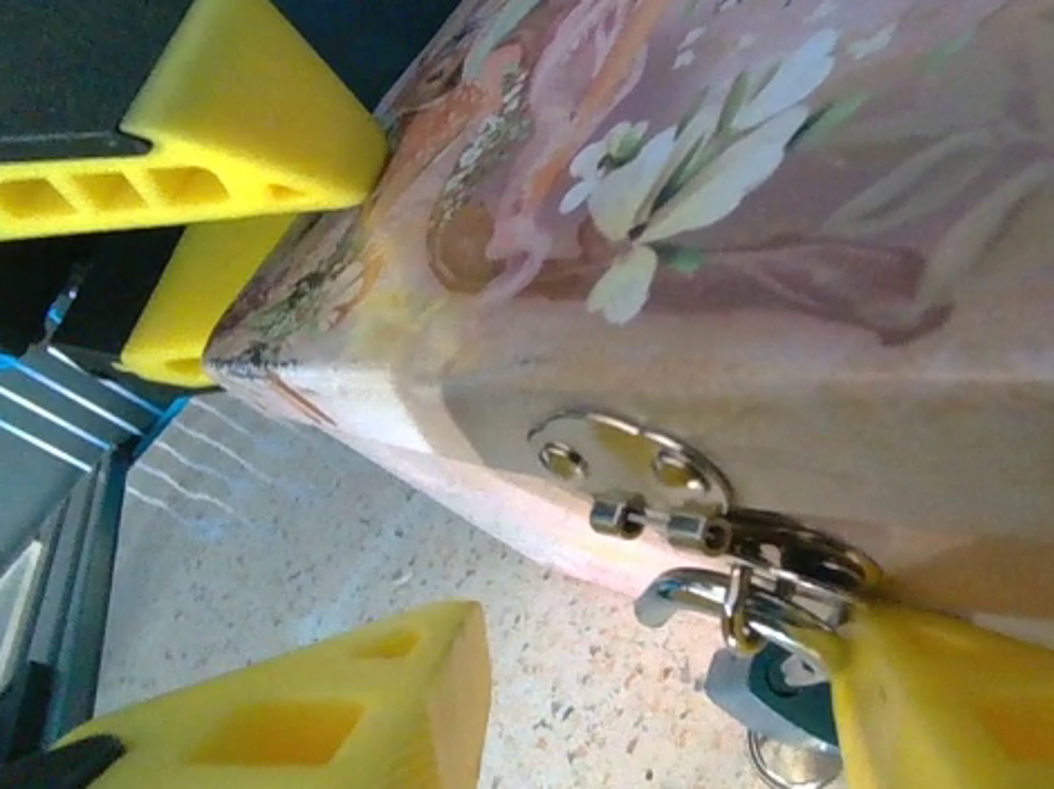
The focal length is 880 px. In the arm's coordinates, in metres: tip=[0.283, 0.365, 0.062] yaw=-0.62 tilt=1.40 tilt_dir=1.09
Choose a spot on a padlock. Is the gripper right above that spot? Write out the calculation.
Padlock: at (763, 687)
Going straight down, the gripper lands at: (737, 697)
Offset right in the picture ≈ 0.003 m
Offset up in the picture ≈ 0.001 m
Picture right, in the arm's axes = (cos(yaw), sin(yaw)) = (cos(-0.62), sin(-0.62)) = (0.814, -0.581)
Picture up, in the arm's axes = (-sin(yaw), cos(yaw)) = (0.581, 0.814)
Move = offset right × picture right + offset up × picture up = 0.003 × (0.814, -0.581) + 0.001 × (0.581, 0.814) = (0.003, -0.001) m
New position = tip + move = (0.283, 0.365) + (0.003, -0.001) = (0.286, 0.364) m
Length of the move = √(0.003² + (-0.001)²) = 0.003 m
Lined up (within 0.02 m)? 0.003 < 0.02, so yes
